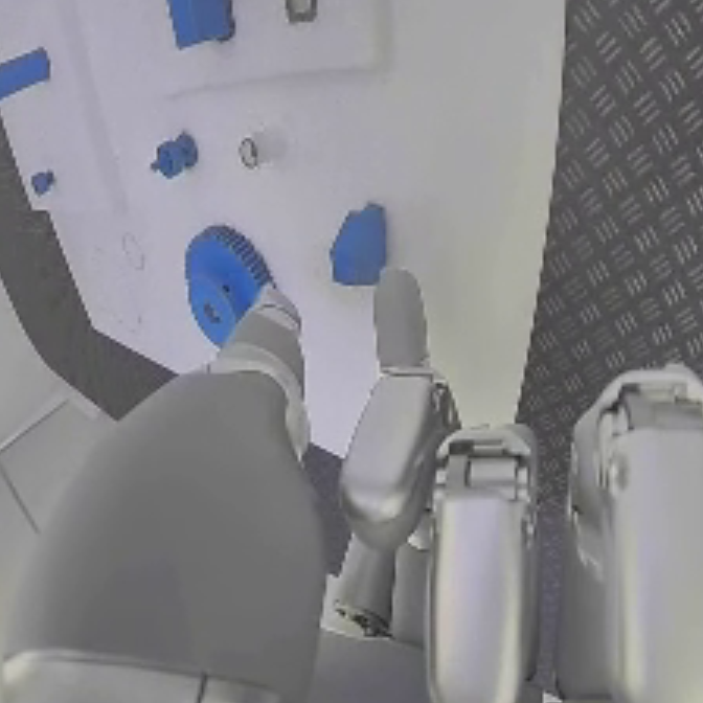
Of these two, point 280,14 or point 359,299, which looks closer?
point 280,14

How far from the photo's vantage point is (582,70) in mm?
97

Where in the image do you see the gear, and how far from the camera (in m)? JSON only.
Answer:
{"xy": [224, 284], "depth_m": 0.203}

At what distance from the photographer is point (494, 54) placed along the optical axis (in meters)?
0.10

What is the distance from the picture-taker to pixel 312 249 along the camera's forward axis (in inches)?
6.90

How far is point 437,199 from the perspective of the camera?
13.5 centimetres

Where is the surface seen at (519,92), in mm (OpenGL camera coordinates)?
(46, 57, -105)

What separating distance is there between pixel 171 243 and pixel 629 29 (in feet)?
0.74

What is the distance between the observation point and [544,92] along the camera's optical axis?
0.10 meters

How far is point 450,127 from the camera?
120mm

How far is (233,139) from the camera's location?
0.17m

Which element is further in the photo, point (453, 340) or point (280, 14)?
point (453, 340)

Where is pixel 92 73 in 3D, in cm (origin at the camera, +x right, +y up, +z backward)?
(-13.7, 12.4, -18.7)

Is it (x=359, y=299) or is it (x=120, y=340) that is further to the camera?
(x=120, y=340)

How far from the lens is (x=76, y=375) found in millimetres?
482

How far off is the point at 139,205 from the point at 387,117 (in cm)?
16.7

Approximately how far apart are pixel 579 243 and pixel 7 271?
67.4cm

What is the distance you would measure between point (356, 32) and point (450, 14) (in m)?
0.03
